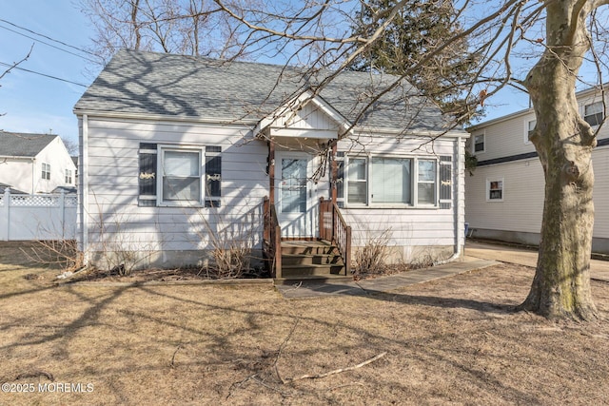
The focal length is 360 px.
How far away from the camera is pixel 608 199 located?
11812 mm

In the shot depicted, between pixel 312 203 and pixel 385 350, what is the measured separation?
4.95 m

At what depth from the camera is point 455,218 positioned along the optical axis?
9.07m

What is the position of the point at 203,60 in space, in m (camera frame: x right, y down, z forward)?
(-2.85, -4.02, 10.07)

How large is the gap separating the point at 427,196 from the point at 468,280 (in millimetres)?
2626

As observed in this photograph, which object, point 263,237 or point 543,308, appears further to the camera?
point 263,237

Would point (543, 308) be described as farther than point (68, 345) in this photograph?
Yes

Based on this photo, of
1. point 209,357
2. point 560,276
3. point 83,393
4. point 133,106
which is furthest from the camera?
point 133,106

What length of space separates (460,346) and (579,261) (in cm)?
202

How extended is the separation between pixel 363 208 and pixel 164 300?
485cm

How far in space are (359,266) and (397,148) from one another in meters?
3.05

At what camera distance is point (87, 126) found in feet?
23.5

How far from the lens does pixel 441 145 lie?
8.98 meters

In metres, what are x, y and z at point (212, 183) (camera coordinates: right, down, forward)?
(-1.99, -0.41, 7.75)

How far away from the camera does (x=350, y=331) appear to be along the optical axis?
166 inches

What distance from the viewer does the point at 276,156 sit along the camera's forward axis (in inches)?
324

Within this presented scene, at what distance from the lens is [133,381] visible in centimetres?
301

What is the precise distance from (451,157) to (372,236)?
2939 mm

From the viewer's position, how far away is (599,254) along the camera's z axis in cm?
1153

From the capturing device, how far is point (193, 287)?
20.8 ft

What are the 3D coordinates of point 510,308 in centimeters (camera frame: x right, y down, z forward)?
(287, 147, 498)

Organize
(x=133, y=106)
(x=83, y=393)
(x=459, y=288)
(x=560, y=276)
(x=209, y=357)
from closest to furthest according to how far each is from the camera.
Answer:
(x=83, y=393) → (x=209, y=357) → (x=560, y=276) → (x=459, y=288) → (x=133, y=106)
